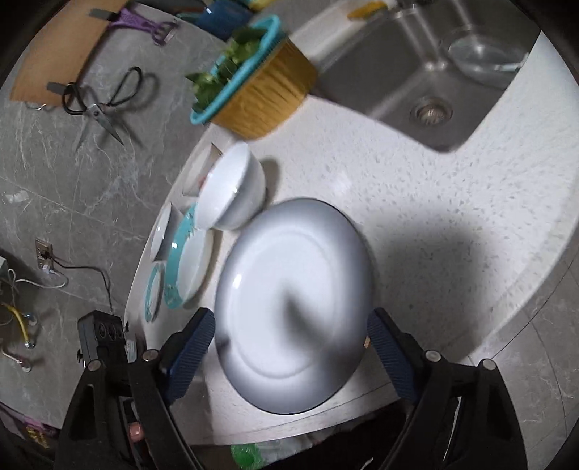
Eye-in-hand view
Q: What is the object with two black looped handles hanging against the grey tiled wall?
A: It is a pair of scissors.
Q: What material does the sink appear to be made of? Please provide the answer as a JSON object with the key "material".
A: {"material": "metal"}
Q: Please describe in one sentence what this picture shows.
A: The picture shows a tilted view of a kitchen counter with tableware, a basket and a sink, with the dark jaws of a gripper in the foreground.
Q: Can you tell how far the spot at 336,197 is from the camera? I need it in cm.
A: 21
